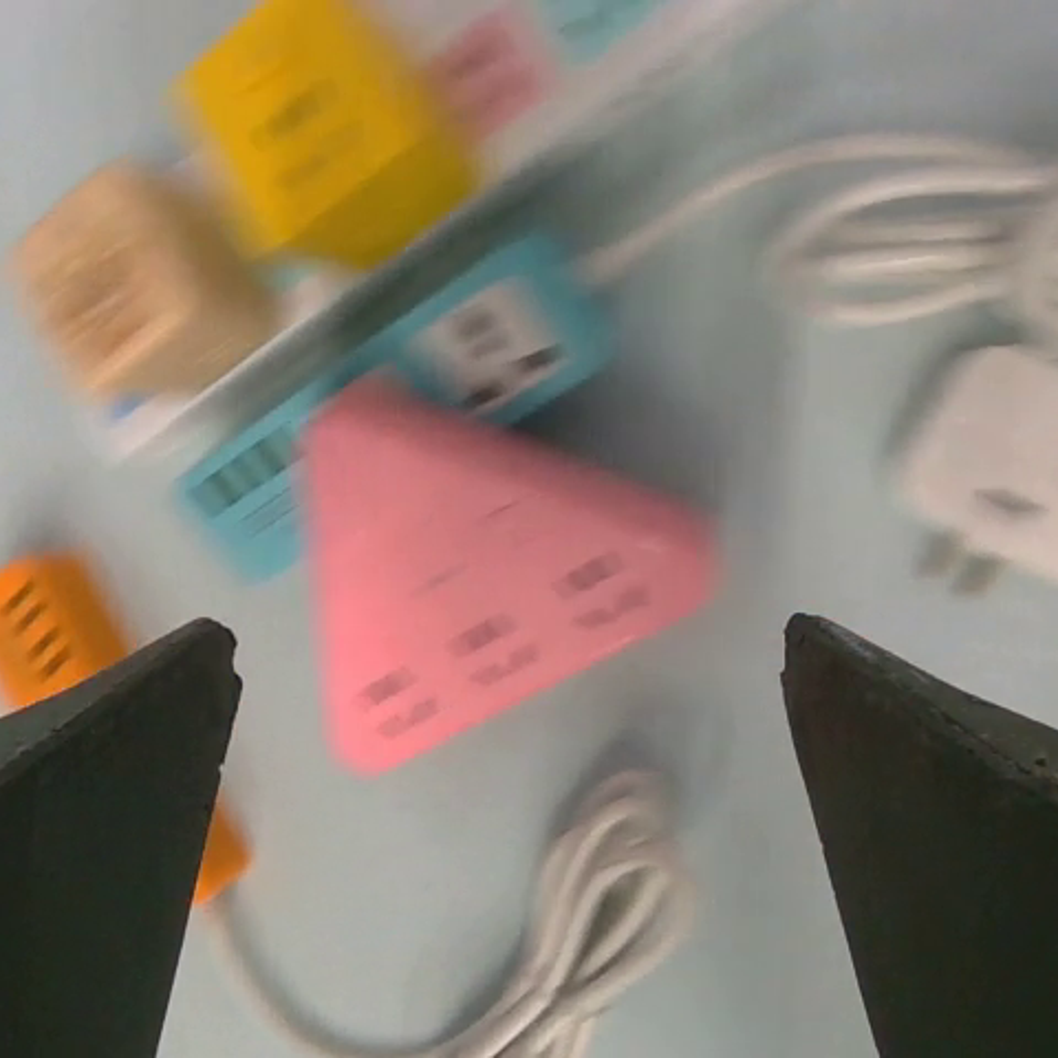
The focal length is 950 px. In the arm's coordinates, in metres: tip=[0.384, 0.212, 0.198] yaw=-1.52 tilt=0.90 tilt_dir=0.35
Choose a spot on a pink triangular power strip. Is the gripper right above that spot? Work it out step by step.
Pink triangular power strip: at (505, 560)
Going straight down, the gripper lands at: (683, 569)
Error right in the picture ≈ -0.054 m
Error up in the picture ≈ 0.002 m
Picture right, in the arm's axes = (cos(yaw), sin(yaw)) = (cos(-1.52), sin(-1.52)) = (0.051, -0.999)
Picture up, in the arm's axes = (-sin(yaw), cos(yaw)) = (0.999, 0.051)
Move = error right × picture right + error up × picture up = -0.054 × (0.051, -0.999) + 0.002 × (0.999, 0.051) = (-0.001, 0.054) m
Goal = tip + move = (0.384, 0.212) + (-0.001, 0.054) = (0.383, 0.266) m
Length of the move = √((-0.001)² + 0.054²) = 0.054 m
Lined up (within 0.02 m)? 0.054 ≥ 0.02, so no
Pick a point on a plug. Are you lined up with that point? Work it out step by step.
Plug: at (1043, 463)
Going straight down, the gripper lands at: (683, 569)
Error right in the picture ≈ 0.102 m
Error up in the picture ≈ 0.032 m
Picture right, in the arm's axes = (cos(yaw), sin(yaw)) = (cos(-1.52), sin(-1.52)) = (0.051, -0.999)
Picture up, in the arm's axes = (-sin(yaw), cos(yaw)) = (0.999, 0.051)
Move = error right × picture right + error up × picture up = 0.102 × (0.051, -0.999) + 0.032 × (0.999, 0.051) = (0.037, -0.100) m
Goal = tip + move = (0.384, 0.212) + (0.037, -0.100) = (0.421, 0.112) m
Length of the move = √(0.037² + (-0.100)²) = 0.107 m
Lined up (within 0.02 m)? 0.107 ≥ 0.02, so no
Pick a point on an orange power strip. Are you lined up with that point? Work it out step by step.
Orange power strip: at (38, 622)
Going straight down, the gripper lands at: (683, 569)
Error right in the picture ≈ -0.261 m
Error up in the picture ≈ -0.029 m
Picture right, in the arm's axes = (cos(yaw), sin(yaw)) = (cos(-1.52), sin(-1.52)) = (0.051, -0.999)
Picture up, in the arm's axes = (-sin(yaw), cos(yaw)) = (0.999, 0.051)
Move = error right × picture right + error up × picture up = -0.261 × (0.051, -0.999) + (-0.029) × (0.999, 0.051) = (-0.042, 0.259) m
Goal = tip + move = (0.384, 0.212) + (-0.042, 0.259) = (0.342, 0.471) m
Length of the move = √((-0.042)² + 0.259²) = 0.262 m
Lined up (within 0.02 m)? 0.262 ≥ 0.02, so no
